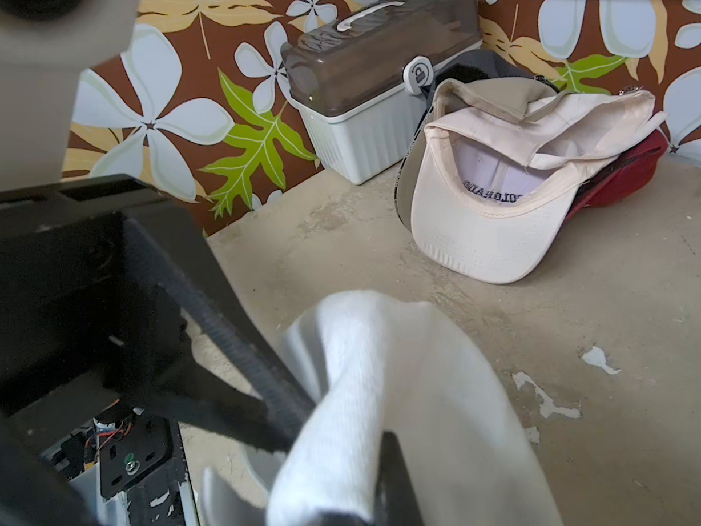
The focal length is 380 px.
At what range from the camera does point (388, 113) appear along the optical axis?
2.058 ft

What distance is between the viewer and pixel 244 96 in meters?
0.679

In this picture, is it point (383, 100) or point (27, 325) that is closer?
point (27, 325)

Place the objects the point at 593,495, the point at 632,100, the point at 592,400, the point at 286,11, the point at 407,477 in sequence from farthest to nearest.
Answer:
the point at 286,11 → the point at 632,100 → the point at 592,400 → the point at 593,495 → the point at 407,477

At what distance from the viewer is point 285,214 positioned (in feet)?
2.265

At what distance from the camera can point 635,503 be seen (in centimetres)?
28.7

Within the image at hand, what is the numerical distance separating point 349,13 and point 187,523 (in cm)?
72.8

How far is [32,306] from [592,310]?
45.0 cm

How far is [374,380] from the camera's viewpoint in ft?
0.305

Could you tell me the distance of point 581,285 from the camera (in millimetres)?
422

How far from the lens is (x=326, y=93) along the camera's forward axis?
573 millimetres

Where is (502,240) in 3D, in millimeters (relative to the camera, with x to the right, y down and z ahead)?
(179, -25, 446)

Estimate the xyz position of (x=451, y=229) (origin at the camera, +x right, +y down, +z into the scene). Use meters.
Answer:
(0.126, -0.039, 0.472)

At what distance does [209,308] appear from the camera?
111 millimetres

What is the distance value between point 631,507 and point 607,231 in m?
0.292

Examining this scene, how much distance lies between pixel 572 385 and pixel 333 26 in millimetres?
610

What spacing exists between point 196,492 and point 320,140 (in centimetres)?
52.5

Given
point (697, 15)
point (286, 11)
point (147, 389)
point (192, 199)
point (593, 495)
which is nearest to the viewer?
point (147, 389)

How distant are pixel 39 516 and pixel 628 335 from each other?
44.5cm

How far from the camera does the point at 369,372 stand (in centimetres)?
9.5

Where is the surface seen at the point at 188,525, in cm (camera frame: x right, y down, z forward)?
(-14.9, 22.4, 37.3)

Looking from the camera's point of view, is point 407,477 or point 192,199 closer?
point 407,477

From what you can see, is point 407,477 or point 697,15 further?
point 697,15
